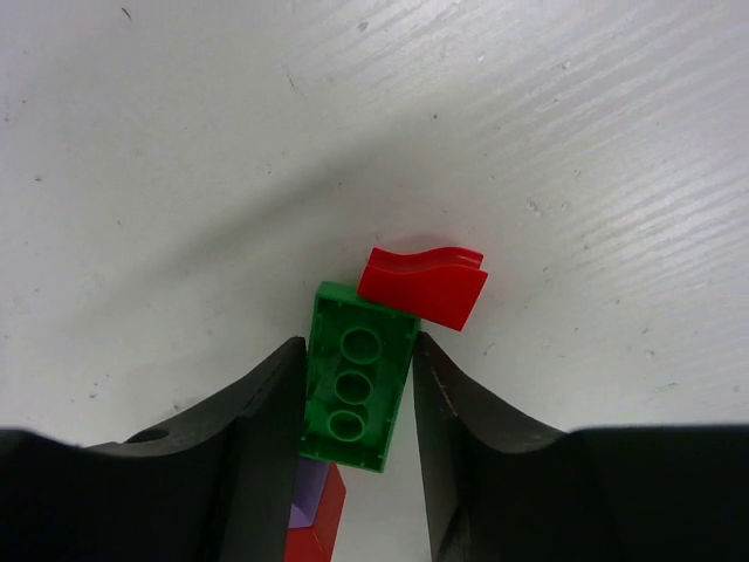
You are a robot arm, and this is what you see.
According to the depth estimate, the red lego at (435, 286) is 12.7 cm from the camera.
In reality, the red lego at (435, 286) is 2.0 cm wide.
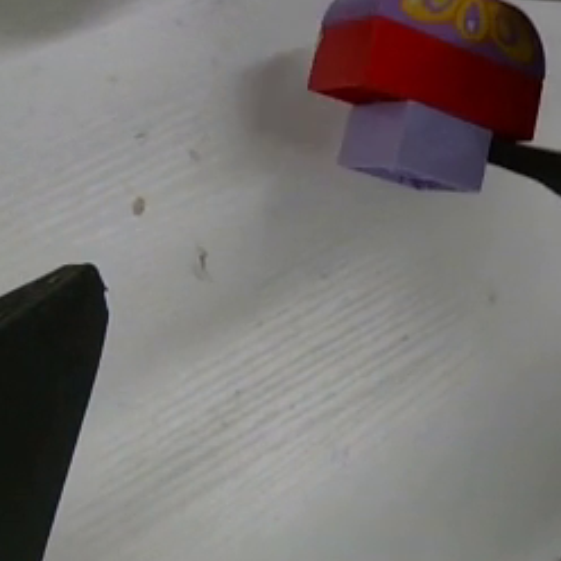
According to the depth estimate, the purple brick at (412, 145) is 24.4 cm from the camera.
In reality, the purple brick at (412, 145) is 2.2 cm wide.
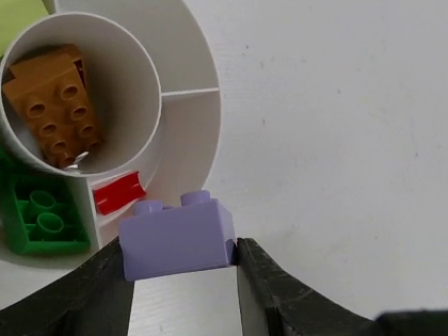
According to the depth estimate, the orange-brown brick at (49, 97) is 18.3 cm from the camera.
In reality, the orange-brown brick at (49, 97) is 3.0 cm wide.
